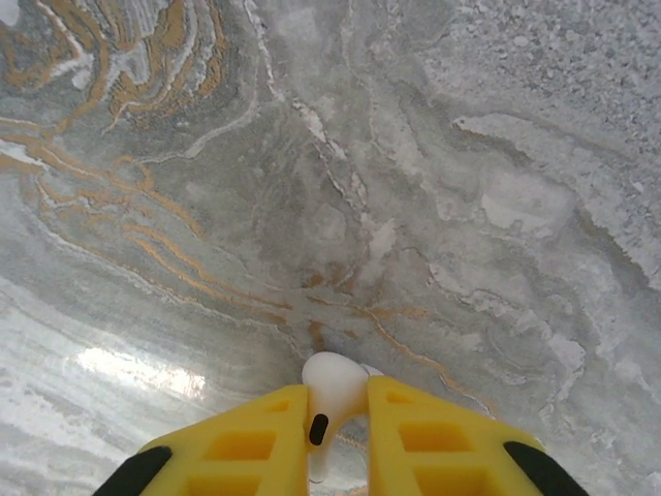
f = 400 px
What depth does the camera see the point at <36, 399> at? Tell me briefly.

I'd estimate 3.8 inches.

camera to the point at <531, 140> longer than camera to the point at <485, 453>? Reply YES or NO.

YES

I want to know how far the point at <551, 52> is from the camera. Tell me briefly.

It's 3.8 inches away.

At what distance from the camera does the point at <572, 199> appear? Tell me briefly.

It's about 4.0 inches away.

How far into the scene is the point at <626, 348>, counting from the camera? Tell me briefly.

The point at <626, 348> sits about 4.3 inches away.

